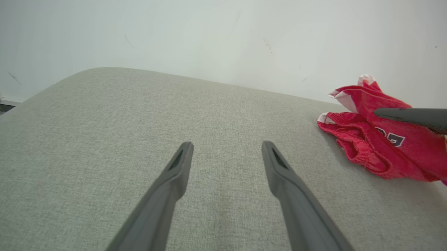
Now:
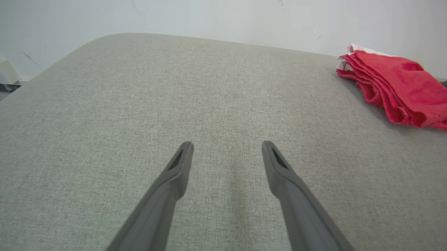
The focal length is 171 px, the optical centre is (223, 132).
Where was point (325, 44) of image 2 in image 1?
[310, 86]
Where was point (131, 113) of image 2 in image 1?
[90, 175]
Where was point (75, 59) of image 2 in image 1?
[49, 97]
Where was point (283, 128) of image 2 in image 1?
[255, 199]
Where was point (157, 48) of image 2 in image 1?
[138, 91]
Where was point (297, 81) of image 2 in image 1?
[275, 136]
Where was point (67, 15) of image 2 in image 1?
[58, 41]
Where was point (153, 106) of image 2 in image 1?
[116, 168]
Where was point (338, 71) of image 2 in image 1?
[318, 124]
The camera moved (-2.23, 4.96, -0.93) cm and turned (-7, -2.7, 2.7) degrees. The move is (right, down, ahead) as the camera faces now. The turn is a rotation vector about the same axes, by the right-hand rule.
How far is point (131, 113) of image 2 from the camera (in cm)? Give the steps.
In image 1: (90, 175)
Lens distortion: too large to triangulate
Depth by eye ≈ 18.5 cm
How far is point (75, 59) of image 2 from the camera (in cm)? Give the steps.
In image 1: (49, 97)
Lens distortion: too large to triangulate
Depth by eye ≈ 28.4 cm
